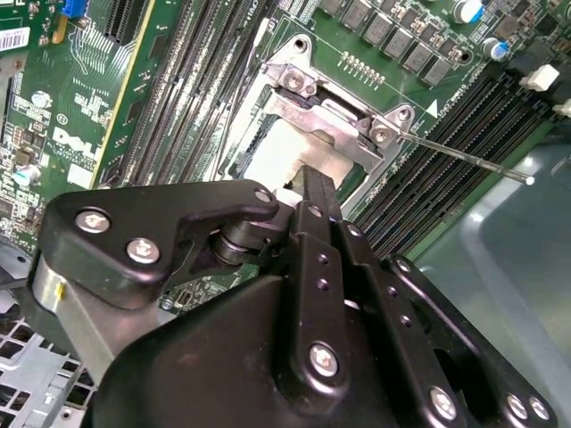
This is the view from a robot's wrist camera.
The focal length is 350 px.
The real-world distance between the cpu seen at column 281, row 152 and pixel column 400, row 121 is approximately 57 millimeters.
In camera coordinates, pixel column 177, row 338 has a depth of 63 millimeters.
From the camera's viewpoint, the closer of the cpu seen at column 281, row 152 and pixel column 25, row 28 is pixel column 25, row 28.
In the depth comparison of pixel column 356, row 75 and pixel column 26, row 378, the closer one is pixel column 356, row 75.
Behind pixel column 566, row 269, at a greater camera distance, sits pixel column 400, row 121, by 31 millimeters.
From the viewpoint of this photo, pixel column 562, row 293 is 129 millimeters away.
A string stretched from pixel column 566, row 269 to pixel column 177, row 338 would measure 143 millimeters.
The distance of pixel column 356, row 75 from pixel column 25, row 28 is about 126 millimeters.
